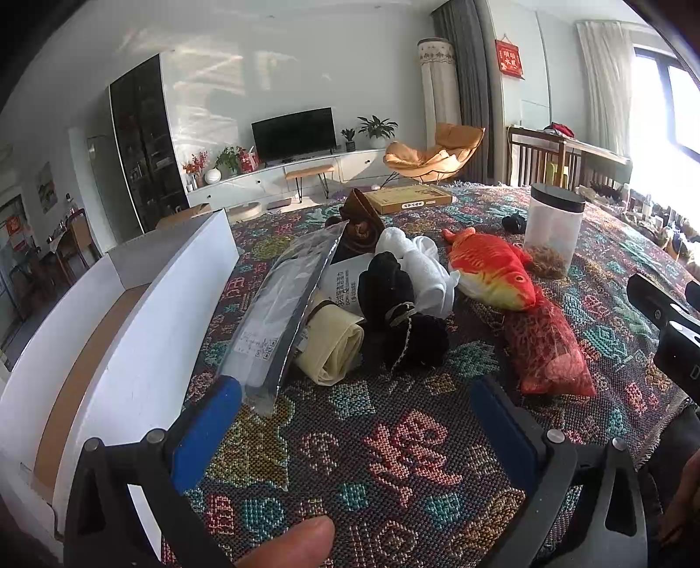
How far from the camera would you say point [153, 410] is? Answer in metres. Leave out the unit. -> 0.17
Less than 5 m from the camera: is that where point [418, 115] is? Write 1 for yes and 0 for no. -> 1
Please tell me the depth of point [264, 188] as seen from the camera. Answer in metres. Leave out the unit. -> 2.62
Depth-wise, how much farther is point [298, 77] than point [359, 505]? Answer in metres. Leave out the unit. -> 1.99
